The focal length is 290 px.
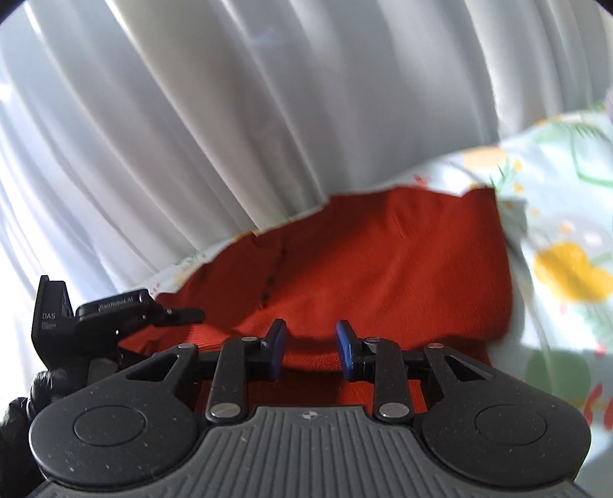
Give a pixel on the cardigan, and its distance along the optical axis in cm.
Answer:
[382,276], 25.5 cm

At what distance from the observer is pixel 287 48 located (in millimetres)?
322

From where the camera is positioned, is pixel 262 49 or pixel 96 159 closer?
pixel 262 49

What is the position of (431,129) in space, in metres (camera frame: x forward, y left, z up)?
(0.376, -0.184, 0.200)

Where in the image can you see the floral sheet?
[567, 237]

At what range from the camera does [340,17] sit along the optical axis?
0.282 m

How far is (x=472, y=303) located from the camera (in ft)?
0.561

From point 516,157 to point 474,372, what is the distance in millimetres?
293

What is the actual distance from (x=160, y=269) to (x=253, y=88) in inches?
19.72

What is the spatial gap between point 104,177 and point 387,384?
0.684 m

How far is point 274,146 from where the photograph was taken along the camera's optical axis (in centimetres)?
44.0

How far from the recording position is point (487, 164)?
0.878ft

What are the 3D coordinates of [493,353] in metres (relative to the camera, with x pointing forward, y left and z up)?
(0.144, -0.112, -0.057)

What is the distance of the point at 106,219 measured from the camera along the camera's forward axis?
57.3 centimetres

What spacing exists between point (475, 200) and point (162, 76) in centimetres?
45.9

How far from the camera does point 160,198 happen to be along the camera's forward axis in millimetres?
512

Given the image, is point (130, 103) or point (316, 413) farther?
point (130, 103)

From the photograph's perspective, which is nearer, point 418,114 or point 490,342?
point 490,342

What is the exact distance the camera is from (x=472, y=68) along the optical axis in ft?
0.953
